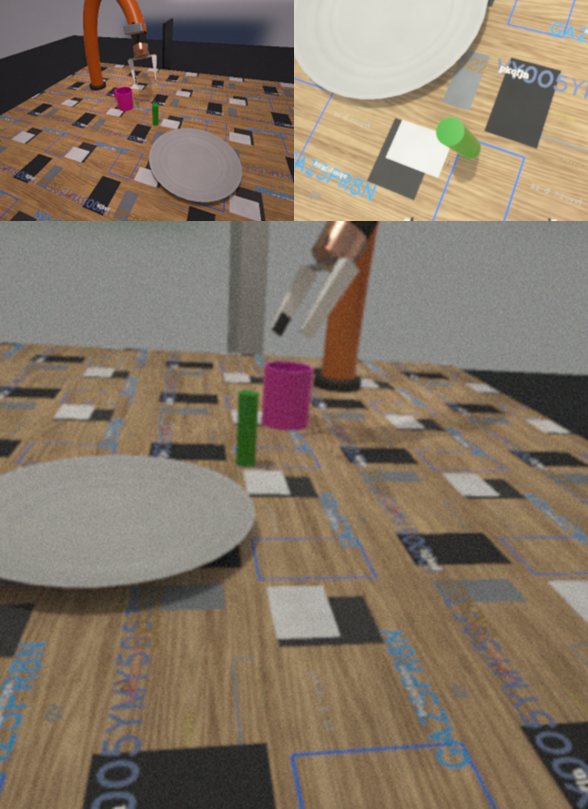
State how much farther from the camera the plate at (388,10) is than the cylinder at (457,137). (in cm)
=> 16.2 centimetres
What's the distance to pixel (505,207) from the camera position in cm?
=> 29.8 centimetres
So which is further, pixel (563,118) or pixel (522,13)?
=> Pixel (522,13)
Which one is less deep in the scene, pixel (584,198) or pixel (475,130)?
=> Pixel (584,198)
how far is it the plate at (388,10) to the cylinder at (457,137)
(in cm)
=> 23.8 centimetres
